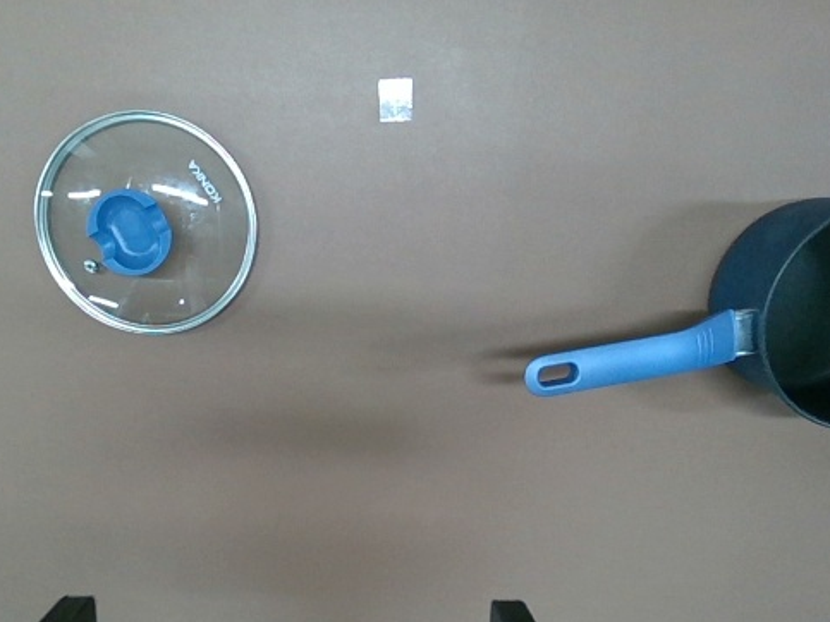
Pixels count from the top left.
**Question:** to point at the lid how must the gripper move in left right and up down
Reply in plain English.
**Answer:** About 126 millimetres left and 146 millimetres up.

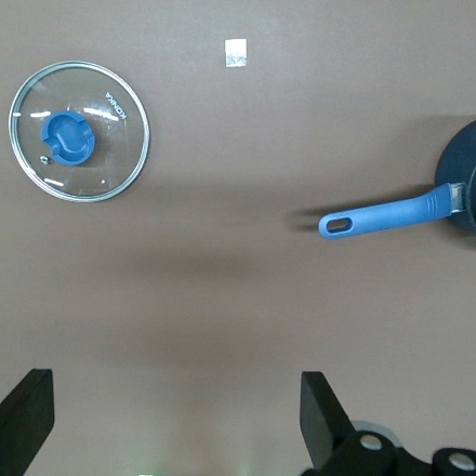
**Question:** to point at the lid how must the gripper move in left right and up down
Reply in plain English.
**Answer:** About 133 millimetres left and 143 millimetres up.

